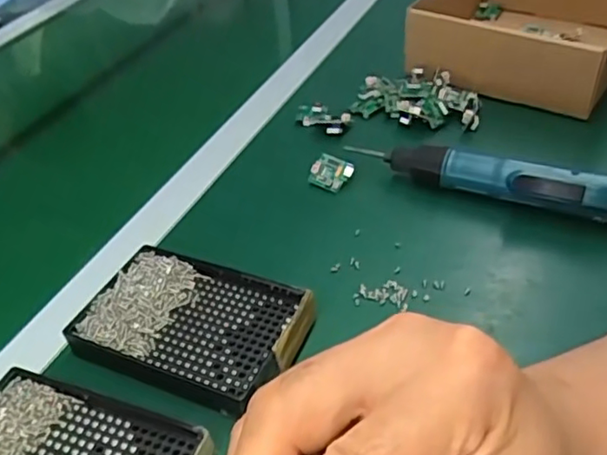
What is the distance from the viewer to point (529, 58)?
545 millimetres

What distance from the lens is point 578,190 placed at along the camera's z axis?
42.2cm

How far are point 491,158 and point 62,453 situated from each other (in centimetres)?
35.5

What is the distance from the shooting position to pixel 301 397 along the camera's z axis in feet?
0.570

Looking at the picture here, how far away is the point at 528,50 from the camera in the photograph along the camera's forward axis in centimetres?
53.8

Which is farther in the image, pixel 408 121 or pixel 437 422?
pixel 408 121

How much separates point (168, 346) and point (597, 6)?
0.619 meters

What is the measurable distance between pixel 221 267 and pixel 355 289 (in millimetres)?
95

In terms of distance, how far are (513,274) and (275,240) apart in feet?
0.575

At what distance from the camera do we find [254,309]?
0.397 metres

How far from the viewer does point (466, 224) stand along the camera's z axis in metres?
0.464

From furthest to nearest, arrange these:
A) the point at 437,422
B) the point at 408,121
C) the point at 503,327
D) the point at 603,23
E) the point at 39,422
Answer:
1. the point at 603,23
2. the point at 408,121
3. the point at 503,327
4. the point at 39,422
5. the point at 437,422

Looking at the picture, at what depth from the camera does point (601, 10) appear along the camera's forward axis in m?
0.686

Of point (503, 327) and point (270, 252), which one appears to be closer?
point (503, 327)

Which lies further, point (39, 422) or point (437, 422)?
point (39, 422)

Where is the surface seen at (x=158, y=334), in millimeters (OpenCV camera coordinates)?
(-93, 69, 388)

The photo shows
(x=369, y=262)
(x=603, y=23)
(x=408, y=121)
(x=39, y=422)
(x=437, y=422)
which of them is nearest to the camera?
(x=437, y=422)

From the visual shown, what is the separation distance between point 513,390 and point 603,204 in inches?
11.68

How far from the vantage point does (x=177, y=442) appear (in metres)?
0.330

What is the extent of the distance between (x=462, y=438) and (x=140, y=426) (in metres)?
0.229

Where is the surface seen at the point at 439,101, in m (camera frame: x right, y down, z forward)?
(0.129, -0.119, 0.565)

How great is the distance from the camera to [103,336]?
0.383 metres

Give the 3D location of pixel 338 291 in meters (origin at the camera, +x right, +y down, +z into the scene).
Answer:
(0.025, 0.045, 0.420)
